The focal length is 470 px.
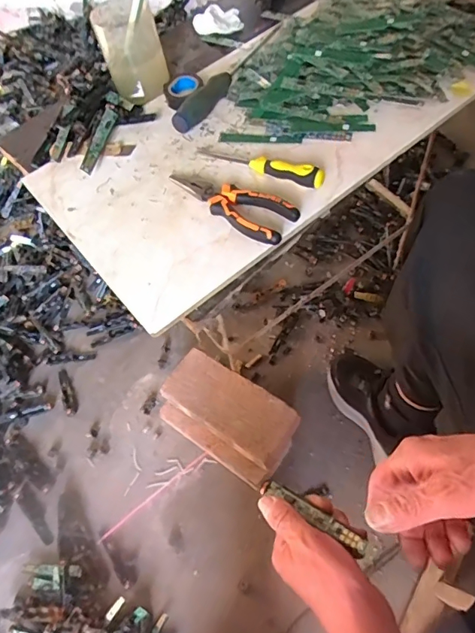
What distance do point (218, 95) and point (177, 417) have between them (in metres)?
0.511

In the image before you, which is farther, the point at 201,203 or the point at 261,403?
the point at 261,403

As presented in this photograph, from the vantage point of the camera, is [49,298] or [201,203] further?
[49,298]

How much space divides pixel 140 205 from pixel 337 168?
0.222m

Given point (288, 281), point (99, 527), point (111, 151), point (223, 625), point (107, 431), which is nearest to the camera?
point (111, 151)

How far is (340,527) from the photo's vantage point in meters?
0.365

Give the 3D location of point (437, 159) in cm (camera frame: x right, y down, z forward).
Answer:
(41.5, -32.7, 97.6)

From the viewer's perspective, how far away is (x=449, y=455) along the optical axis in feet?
1.073

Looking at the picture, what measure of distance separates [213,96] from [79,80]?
33.25 inches

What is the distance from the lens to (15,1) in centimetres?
133.8

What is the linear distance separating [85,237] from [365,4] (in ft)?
1.524

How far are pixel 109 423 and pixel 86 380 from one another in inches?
4.22

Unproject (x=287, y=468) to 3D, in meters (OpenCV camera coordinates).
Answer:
(0.083, 0.253, 0.782)

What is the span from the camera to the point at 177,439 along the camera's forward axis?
0.838 m

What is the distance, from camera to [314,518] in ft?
1.242

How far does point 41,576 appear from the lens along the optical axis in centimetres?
73.3

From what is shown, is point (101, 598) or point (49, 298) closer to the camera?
point (101, 598)

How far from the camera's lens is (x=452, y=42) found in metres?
0.544

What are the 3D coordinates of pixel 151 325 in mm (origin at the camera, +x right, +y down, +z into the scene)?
(-82, 9, 448)

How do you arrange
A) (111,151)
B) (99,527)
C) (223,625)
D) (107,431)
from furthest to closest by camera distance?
(107,431)
(99,527)
(223,625)
(111,151)

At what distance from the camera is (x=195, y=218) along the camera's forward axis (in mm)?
508

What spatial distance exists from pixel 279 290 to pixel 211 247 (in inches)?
18.39

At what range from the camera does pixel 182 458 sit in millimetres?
818
